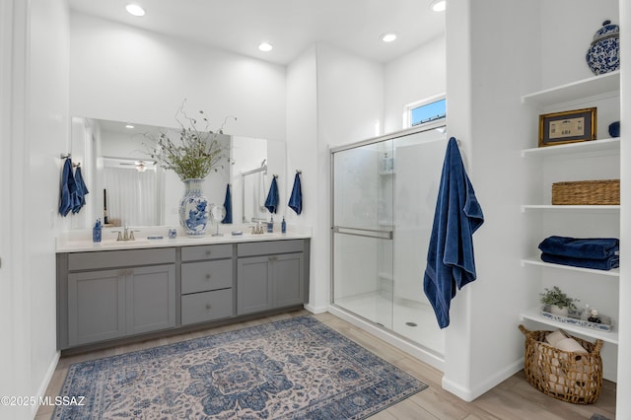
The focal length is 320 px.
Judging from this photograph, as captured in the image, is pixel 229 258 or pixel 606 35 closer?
pixel 606 35

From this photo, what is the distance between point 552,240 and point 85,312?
3406mm

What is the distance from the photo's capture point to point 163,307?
275 centimetres

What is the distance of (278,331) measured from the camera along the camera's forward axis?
2928 mm

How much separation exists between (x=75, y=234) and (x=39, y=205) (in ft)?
3.41

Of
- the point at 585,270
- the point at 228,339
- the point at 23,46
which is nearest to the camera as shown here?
the point at 23,46

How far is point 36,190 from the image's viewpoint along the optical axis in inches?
73.6

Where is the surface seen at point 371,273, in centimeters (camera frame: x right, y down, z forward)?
(55, 63, 314)

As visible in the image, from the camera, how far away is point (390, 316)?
9.32 feet

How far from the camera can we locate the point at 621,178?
1.43m

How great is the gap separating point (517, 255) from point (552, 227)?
41 cm

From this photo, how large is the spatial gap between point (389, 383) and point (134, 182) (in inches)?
113

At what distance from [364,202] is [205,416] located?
2171 millimetres

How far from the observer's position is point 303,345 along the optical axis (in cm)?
264

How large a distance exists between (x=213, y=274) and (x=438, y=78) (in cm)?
302

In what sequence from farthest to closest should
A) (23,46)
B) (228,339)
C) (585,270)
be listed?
(228,339) > (585,270) > (23,46)

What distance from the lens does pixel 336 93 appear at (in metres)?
3.56

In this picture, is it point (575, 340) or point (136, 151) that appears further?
point (136, 151)

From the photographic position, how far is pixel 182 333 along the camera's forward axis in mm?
2902

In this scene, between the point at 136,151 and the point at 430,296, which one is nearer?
the point at 430,296

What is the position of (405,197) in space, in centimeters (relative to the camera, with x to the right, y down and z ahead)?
(78, -11, 274)

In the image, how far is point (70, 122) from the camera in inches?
111

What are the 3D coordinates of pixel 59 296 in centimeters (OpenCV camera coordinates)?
(-191, 64, 237)
